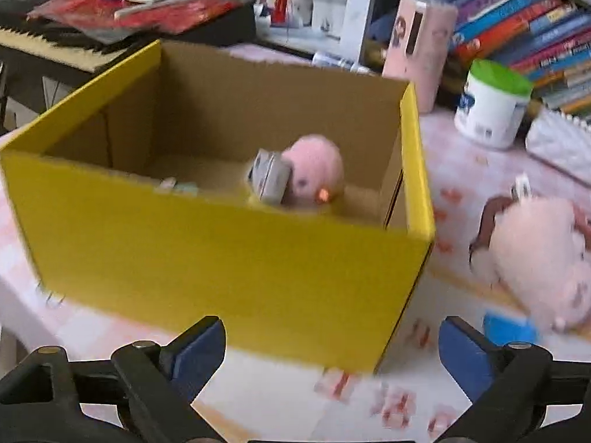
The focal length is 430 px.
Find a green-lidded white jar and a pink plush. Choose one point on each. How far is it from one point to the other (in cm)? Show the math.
Green-lidded white jar: at (491, 108), depth ≈ 52.9 cm
Pink plush: at (317, 179), depth ≈ 31.4 cm
Difference across the image ≈ 25.1 cm
Depth difference = 52.9 - 31.4 = 21.5 cm
Straight-line distance = √(difference across the image² + depth difference²) = √(25.1² + 21.5²) = 33.0 cm
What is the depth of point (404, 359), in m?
0.280
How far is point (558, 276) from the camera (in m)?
0.296
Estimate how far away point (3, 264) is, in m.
0.271
